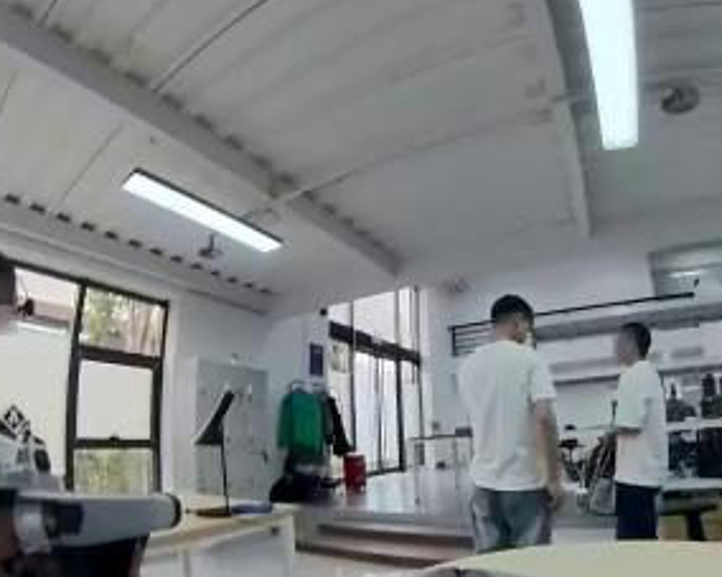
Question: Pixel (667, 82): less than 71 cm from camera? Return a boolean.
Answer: False

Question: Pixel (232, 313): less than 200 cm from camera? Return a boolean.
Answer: False

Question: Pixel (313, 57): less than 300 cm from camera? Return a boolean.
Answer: True

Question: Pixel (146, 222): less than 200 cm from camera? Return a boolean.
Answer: False

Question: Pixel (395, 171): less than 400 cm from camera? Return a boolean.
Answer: True

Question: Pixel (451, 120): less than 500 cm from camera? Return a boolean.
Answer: True

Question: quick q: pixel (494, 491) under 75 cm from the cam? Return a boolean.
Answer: False

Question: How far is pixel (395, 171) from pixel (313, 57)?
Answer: About 104 cm.

